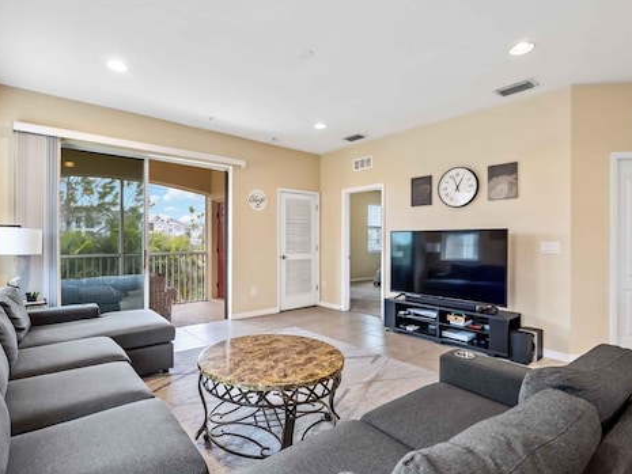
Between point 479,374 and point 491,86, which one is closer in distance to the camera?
point 479,374

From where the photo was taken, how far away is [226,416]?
7.76ft

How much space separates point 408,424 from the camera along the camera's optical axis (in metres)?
1.52

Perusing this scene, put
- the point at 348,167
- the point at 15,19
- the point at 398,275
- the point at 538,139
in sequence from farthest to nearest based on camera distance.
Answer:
the point at 348,167, the point at 398,275, the point at 538,139, the point at 15,19

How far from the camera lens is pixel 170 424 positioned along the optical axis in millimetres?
1431

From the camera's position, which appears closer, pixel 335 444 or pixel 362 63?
pixel 335 444

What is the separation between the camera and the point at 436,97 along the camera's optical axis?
384 cm

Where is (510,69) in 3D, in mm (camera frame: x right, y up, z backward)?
(1702, 1475, -3243)

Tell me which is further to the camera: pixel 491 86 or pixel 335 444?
pixel 491 86

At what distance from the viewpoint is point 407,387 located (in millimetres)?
2923

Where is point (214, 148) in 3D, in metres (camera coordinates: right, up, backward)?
(-1.44, 1.24, -4.92)

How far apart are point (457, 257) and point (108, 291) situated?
4.07m

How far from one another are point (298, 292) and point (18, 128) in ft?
13.8

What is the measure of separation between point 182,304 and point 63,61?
428cm

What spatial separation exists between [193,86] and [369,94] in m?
1.78

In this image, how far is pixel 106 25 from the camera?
2430 mm

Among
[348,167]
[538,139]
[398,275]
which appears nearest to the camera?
[538,139]

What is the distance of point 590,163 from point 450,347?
2.29 meters

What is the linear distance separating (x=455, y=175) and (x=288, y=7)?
9.66 ft

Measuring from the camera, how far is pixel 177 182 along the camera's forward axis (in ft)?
20.8

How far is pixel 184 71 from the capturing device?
3.14 m

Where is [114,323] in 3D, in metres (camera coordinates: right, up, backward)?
(-1.68, -0.72, -2.89)

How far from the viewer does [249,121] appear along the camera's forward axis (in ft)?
14.8
